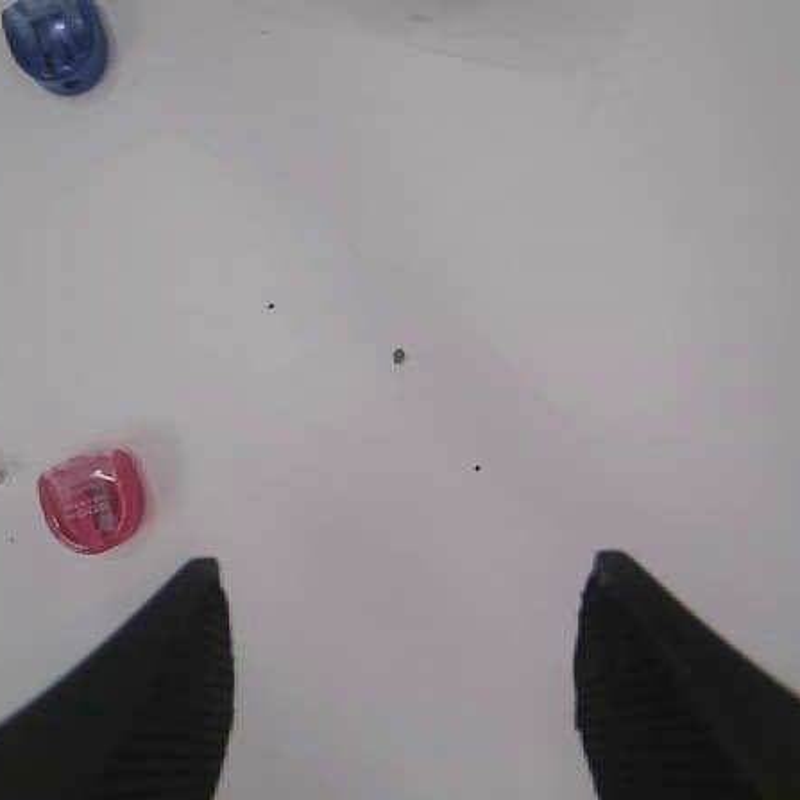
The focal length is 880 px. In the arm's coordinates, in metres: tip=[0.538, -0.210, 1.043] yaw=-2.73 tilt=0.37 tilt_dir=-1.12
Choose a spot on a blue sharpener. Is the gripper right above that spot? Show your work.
Blue sharpener: pixel (56, 36)
Where the gripper would land: (398, 420)
Error right in the image ≈ -0.138 m
Error up in the image ≈ 0.158 m
Image right, in the arm's axes = (cos(yaw), sin(yaw)) = (cos(-2.73), sin(-2.73)) = (-0.916, -0.400)
Image up, in the arm's axes = (-sin(yaw), cos(yaw)) = (0.400, -0.916)
Move = error right × image right + error up × image up = -0.138 × (-0.916, -0.400) + 0.158 × (0.400, -0.916) = (0.190, -0.090) m
New position = tip + move = (0.538, -0.210) + (0.190, -0.090) = (0.728, -0.300) m
Length of the move = √(0.190² + (-0.090)²) = 0.210 m
Lined up (within 0.02 m)? 0.210 ≥ 0.02, so no
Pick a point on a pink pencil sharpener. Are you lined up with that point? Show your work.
Pink pencil sharpener: pixel (92, 493)
Where the gripper would land: (398, 420)
Error right in the image ≈ -0.124 m
Error up in the image ≈ -0.028 m
Image right, in the arm's axes = (cos(yaw), sin(yaw)) = (cos(-2.73), sin(-2.73)) = (-0.916, -0.400)
Image up, in the arm's axes = (-sin(yaw), cos(yaw)) = (0.400, -0.916)
Move = error right × image right + error up × image up = -0.124 × (-0.916, -0.400) + (-0.028) × (0.400, -0.916) = (0.102, 0.075) m
New position = tip + move = (0.538, -0.210) + (0.102, 0.075) = (0.640, -0.135) m
Length of the move = √(0.102² + 0.075²) = 0.127 m
Lined up (within 0.02 m)? 0.127 ≥ 0.02, so no
